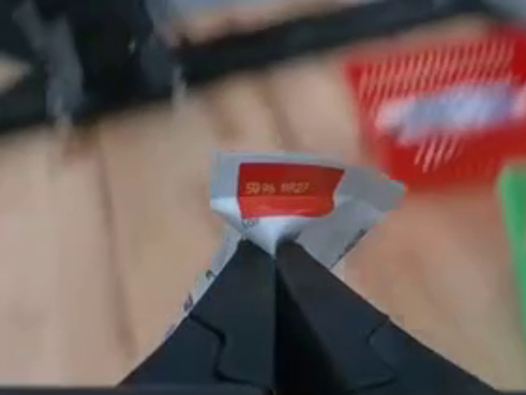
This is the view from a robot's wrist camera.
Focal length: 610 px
Prompt: What's the end-to-end length of the red label? Roughly is fine.
Response: 2 centimeters

Prompt: Depth estimate for the red label, please. Roughly is fine.
Response: 11 centimeters

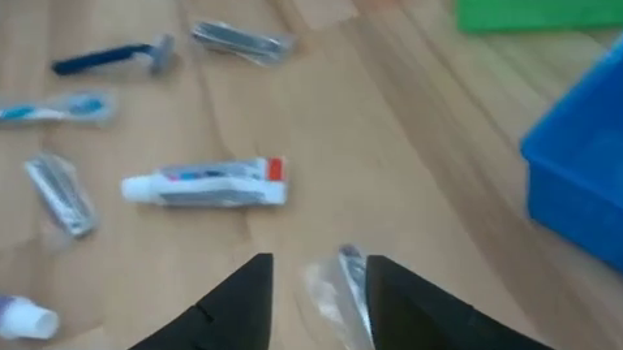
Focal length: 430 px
Prompt: What's the end-to-end length of the white toothpaste tube at pixel 245,182? Roughly is fine.
Response: 10 centimeters

Prompt: Depth estimate for the white toothpaste tube at pixel 245,182, please. Roughly is fine.
Response: 25 centimeters

